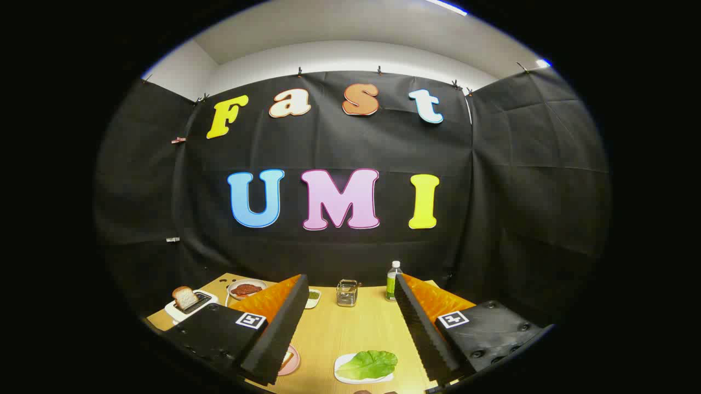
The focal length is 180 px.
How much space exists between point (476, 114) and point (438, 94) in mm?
289

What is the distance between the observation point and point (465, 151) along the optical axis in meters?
0.890

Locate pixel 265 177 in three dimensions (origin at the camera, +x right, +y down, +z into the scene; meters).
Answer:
(-0.446, -0.152, 0.803)

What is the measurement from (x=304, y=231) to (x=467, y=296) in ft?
3.442

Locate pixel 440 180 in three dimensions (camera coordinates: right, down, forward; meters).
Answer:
(0.453, -0.144, 0.880)

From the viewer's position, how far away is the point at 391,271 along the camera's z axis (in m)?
0.638

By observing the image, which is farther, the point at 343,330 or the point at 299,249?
the point at 299,249

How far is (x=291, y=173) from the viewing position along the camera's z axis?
0.814 metres

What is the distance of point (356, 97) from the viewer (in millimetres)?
832

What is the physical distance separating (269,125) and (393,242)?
959mm

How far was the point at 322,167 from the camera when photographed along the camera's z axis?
824mm

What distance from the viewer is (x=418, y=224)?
2.882ft

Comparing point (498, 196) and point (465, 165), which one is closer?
point (498, 196)

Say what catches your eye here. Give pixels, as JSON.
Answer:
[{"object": "white toaster", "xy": [193, 306]}, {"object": "green lettuce leaf", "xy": [367, 364]}, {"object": "wire holder", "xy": [346, 293]}, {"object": "small white tray", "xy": [344, 376]}, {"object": "pink plate", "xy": [291, 361]}]

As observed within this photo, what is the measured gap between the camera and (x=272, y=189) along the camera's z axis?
80.9cm

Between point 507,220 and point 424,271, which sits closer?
point 507,220

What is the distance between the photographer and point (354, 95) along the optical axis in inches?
32.69

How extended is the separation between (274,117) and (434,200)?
1.002 metres
